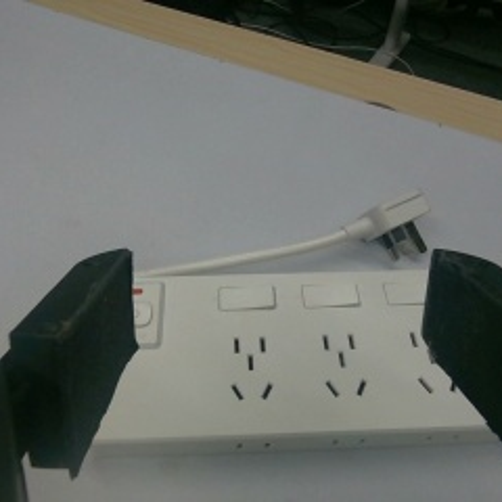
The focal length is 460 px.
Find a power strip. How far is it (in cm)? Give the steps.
Location: (279, 364)
Endpoints: (288, 276), (293, 449)
Size in pixels = √((293 - 288)² + (449 - 276)²) = 173 px
Physical size ≈ 8.6 cm
Depth = focal length · physical size / size in pixels = 460 · 8.6 / 173 = 22.9 cm
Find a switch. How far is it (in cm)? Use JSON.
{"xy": [335, 295], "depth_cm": 23.8}
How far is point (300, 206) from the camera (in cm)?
31.2
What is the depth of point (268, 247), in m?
0.290
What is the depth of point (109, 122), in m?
0.366
